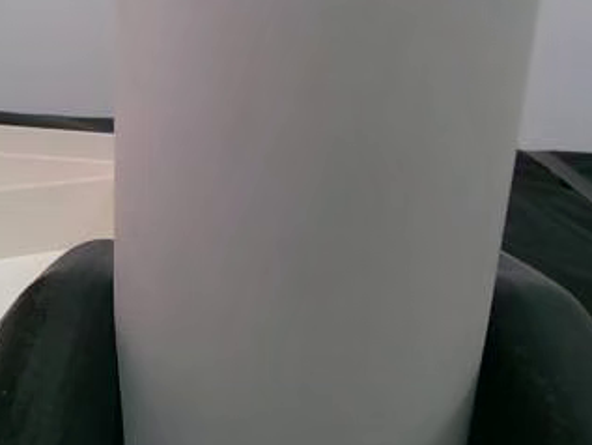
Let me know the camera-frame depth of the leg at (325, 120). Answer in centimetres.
5.6 centimetres
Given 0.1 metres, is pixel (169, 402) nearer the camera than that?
yep
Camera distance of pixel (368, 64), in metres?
0.055 metres
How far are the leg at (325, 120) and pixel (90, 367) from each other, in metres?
0.029 metres
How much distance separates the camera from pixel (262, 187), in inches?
2.2 inches
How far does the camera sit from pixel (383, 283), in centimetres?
5.9 centimetres
